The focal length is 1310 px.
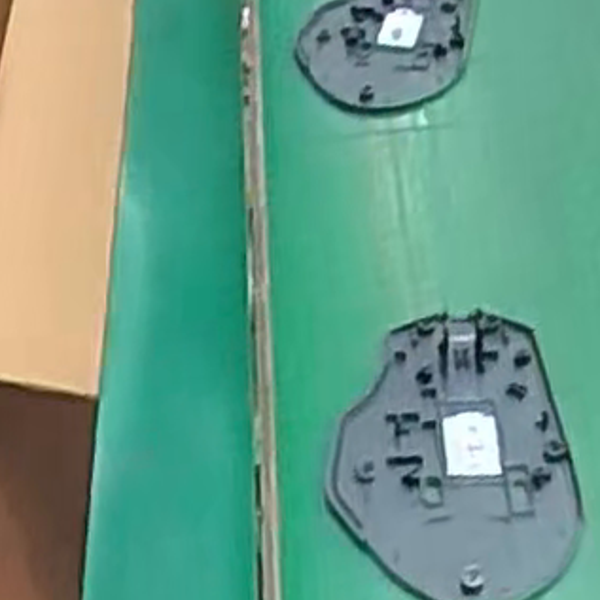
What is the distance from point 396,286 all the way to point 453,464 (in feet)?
0.266

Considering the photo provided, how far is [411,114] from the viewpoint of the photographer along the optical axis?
54.8 centimetres

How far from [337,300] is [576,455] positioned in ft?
0.345

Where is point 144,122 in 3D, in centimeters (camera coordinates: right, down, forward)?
(-7.0, -8.0, 58.3)

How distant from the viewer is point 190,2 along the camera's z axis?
0.634 metres

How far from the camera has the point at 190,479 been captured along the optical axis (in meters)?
0.426

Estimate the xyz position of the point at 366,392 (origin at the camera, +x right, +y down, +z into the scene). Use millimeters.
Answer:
(22, 30, 436)

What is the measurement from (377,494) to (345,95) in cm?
20.9

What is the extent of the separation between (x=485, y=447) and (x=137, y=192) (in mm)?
201

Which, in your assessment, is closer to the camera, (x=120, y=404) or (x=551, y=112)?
(x=120, y=404)

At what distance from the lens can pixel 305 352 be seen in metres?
0.461

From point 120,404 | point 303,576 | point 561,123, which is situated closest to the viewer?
point 303,576

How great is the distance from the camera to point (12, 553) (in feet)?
2.042

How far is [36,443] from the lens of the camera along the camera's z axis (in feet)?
1.987

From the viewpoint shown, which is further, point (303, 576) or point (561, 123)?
point (561, 123)

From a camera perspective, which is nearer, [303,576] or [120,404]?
[303,576]

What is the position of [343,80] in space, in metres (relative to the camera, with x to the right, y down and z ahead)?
(0.019, -0.095, 0.564)

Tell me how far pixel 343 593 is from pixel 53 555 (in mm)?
275

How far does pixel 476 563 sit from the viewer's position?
0.389 m

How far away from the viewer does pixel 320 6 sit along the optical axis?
1.982 feet

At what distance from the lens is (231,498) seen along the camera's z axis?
0.417m

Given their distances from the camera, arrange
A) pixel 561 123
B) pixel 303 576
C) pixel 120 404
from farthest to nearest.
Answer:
pixel 561 123
pixel 120 404
pixel 303 576

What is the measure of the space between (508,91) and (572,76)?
0.029m
